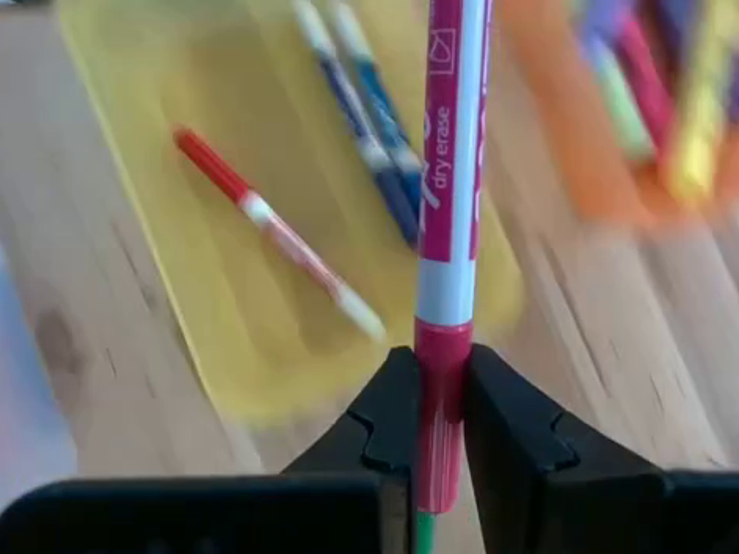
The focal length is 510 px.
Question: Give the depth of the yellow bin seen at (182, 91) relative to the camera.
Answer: about 25.5 centimetres

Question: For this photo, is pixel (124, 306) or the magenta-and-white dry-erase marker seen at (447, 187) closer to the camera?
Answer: the magenta-and-white dry-erase marker seen at (447, 187)

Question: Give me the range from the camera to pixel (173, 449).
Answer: about 25.3 centimetres

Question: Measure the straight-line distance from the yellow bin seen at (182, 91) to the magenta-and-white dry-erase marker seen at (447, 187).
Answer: about 21.3 centimetres

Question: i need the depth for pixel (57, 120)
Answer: about 25.4 centimetres

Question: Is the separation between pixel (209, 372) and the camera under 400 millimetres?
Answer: yep

